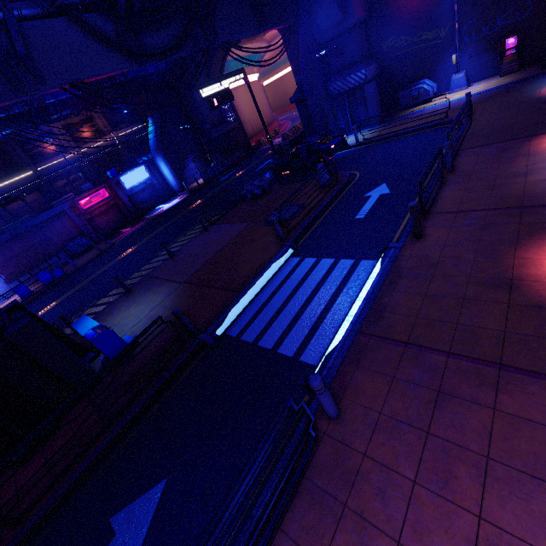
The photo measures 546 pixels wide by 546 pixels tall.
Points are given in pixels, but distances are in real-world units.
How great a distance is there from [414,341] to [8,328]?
10072mm

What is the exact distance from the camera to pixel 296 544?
364cm

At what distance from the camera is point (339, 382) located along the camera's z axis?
5.23 meters

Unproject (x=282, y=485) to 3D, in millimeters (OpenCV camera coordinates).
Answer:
(153, 3306, 4258)

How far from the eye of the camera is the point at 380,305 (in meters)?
6.33

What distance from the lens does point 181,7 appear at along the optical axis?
14.1 m

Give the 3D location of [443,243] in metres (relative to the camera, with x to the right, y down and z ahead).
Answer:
(4.46, -0.77, 7.15)

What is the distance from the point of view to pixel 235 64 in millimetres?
35188

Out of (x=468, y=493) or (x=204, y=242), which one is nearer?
(x=468, y=493)

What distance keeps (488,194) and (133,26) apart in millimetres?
15287

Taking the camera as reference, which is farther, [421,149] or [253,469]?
[421,149]

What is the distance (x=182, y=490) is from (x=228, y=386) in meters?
2.06

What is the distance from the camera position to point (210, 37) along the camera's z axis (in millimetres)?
15391

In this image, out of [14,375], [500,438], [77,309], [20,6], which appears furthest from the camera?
[77,309]

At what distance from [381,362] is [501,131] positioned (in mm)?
11770

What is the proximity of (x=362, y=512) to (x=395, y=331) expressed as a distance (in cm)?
311

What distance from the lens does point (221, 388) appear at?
6.55m

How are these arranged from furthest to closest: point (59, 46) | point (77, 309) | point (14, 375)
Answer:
point (77, 309), point (59, 46), point (14, 375)

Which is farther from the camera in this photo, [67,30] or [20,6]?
[67,30]

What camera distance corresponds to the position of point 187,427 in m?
6.06

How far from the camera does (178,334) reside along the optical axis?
26.2 feet

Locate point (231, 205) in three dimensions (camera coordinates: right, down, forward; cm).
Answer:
(-298, -489, 1969)

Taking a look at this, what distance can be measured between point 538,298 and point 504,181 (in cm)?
507
